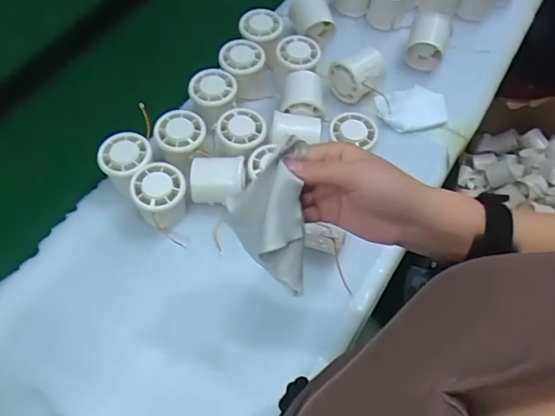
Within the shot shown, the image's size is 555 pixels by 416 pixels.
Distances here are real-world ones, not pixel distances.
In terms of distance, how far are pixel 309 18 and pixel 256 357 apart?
1.663 ft

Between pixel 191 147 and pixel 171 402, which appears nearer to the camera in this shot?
pixel 171 402

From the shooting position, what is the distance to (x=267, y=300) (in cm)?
49.7

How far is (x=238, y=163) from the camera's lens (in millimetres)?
523

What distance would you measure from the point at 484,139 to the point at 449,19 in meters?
0.545

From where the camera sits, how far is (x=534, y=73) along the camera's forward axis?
3.372 ft

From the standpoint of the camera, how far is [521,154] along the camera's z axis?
1120 mm

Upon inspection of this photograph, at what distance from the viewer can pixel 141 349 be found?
474mm

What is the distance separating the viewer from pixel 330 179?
12.93 inches

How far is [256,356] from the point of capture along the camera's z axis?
1.556 ft

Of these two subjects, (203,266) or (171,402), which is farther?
(203,266)

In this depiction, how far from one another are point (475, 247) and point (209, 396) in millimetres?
281

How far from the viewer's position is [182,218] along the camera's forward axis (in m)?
0.534

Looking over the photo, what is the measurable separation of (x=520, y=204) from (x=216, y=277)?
32.06 inches

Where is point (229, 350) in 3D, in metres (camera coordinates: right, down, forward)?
(-0.048, 0.143, 0.478)

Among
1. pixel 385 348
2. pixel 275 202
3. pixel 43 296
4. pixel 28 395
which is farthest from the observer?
pixel 43 296

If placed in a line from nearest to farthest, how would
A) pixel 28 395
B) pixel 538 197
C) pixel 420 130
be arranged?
pixel 28 395 < pixel 420 130 < pixel 538 197

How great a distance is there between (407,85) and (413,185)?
0.348 meters

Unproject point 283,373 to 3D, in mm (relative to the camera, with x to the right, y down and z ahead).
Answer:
(6, 161, 465)

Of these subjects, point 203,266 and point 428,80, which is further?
point 428,80

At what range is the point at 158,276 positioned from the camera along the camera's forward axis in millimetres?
511

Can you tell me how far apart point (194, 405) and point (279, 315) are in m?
0.118

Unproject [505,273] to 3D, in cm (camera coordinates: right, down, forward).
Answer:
(11.4, 3.3, 24.0)
